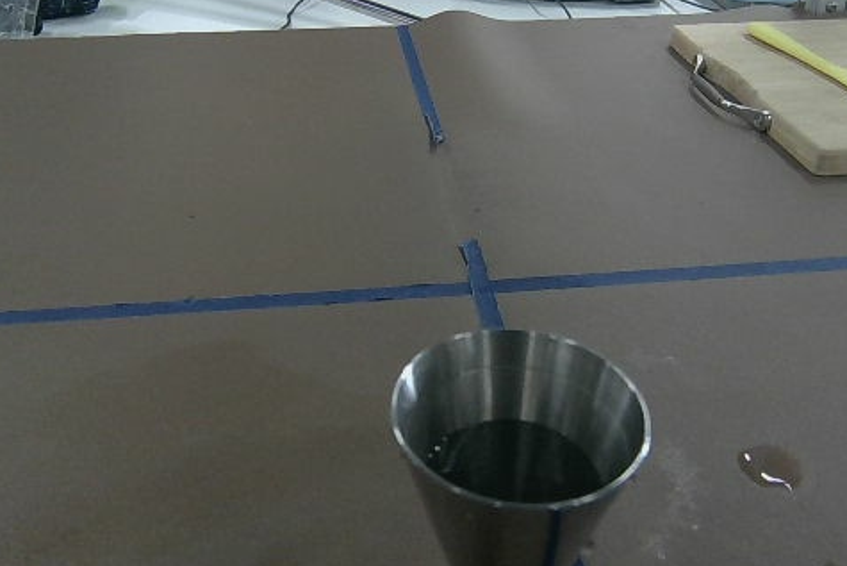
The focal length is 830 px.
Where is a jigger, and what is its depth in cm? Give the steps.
Pixel: (521, 429)
Edge pixels: (484, 330), (575, 561)
Size in the image = √((575 - 484)² + (561 - 330)²) = 248 px
Real size ≈ 4.7 cm
Distance = focal length × real size / size in the image = 830 × 4.7 / 248 = 15.7 cm
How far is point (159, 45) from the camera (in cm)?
69.0
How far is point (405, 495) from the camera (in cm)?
28.4
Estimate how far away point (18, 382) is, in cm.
33.4
